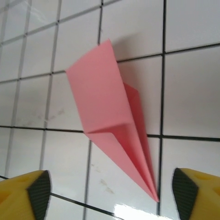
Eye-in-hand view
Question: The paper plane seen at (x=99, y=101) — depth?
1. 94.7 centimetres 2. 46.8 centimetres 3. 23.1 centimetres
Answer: 3

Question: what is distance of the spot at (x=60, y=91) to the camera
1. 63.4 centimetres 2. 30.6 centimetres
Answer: 2

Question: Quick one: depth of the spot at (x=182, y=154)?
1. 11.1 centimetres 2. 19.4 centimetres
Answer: 2

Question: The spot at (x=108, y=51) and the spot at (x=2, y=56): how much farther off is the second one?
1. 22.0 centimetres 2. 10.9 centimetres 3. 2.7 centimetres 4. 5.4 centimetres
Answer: 1

